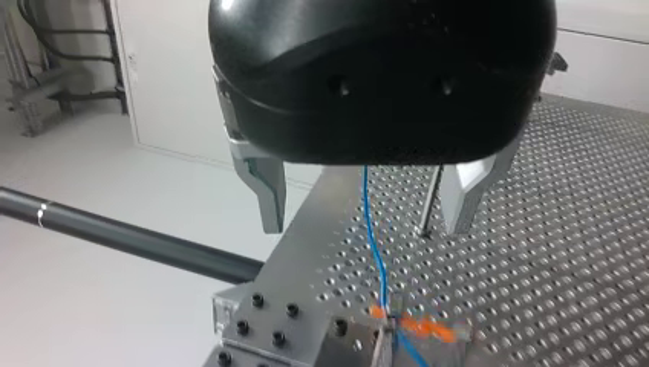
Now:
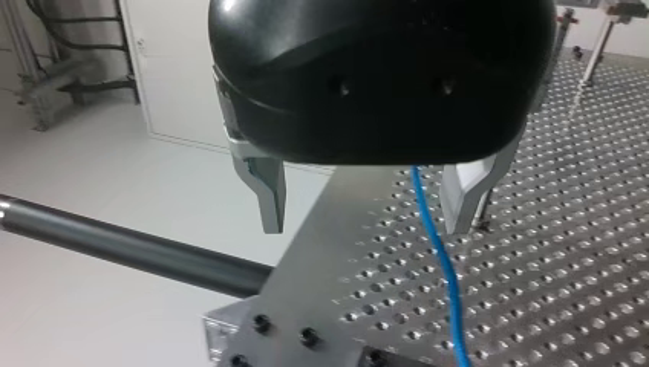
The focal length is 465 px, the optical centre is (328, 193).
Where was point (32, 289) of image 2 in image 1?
[20, 288]
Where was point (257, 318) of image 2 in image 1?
[255, 296]
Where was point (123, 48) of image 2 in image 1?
[112, 60]
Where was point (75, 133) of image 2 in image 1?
[62, 140]
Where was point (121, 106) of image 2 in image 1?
[108, 115]
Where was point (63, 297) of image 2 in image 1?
[50, 296]
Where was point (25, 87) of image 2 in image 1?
[15, 94]
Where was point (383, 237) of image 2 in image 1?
[349, 241]
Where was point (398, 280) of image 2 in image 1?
[359, 272]
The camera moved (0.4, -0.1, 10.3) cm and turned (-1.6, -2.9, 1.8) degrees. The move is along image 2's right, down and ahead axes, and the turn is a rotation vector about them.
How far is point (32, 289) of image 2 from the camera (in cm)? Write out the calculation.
Same point in image 1: (20, 288)
Lens distortion: small
Corrected for the turn = (20, 288) rotated by (1.6, 2.9, -1.8) degrees = (57, 281)
Disparity in x = 57 - 32 = 25 px
Pixels from centre = 57 - 328 = -271 px
Depth = (focal length * move right - pixels from centre * move ahead) / disparity = (465 * 0.4 - (-271) * 10.3) / 25 = (186 - (-2791.3)) / 25 = 2977.3 / 25 = 119.1 cm
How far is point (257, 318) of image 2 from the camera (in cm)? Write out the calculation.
Same point in image 1: (255, 296)
Lens distortion: small
Corrected for the turn = (255, 296) rotated by (1.6, 2.9, -1.8) degrees = (282, 284)
Disparity in y = 284 - 318 = -34 px
Pixels from centre = 284 - 193 = 91 px
Depth = (focal length * move down - pixels from centre * move ahead) / disparity = (465 * (-0.1) - 91 * 10.3) / (-34) = (-46.5 - 937.3) / (-34) = -983.8 / (-34) = 28.9 cm
